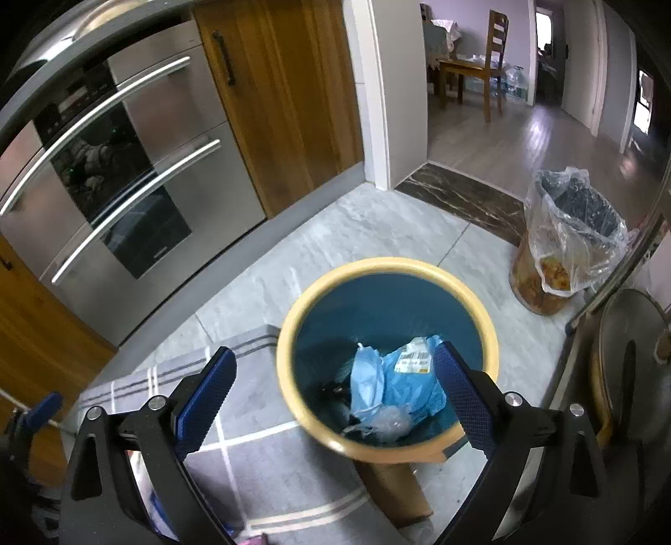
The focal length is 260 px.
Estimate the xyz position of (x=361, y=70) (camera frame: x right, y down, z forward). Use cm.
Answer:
(7.8, -62.6, 59.3)

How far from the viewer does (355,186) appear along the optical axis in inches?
36.57

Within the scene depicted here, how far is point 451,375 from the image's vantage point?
0.091 meters

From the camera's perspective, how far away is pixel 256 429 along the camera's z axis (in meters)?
0.265

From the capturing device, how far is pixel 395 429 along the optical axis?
12.87 inches

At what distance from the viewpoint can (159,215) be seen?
475 millimetres

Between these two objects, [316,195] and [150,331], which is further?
[316,195]

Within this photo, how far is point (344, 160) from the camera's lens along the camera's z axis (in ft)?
2.664

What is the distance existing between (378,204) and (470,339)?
2.122ft

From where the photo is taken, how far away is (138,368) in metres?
0.588

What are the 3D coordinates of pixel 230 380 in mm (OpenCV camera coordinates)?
(-46, 45, 100)

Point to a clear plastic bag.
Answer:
[562,235]

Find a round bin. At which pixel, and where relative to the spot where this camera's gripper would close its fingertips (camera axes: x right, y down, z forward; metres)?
[390,265], offset (0.074, -0.052, 0.217)

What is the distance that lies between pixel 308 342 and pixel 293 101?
59.9 centimetres

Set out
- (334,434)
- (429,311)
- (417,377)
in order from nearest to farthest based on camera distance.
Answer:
1. (334,434)
2. (429,311)
3. (417,377)

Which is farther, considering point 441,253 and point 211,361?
point 441,253

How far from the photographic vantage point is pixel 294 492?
211 millimetres

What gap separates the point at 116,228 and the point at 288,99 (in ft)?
1.711

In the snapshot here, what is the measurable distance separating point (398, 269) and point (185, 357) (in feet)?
1.128
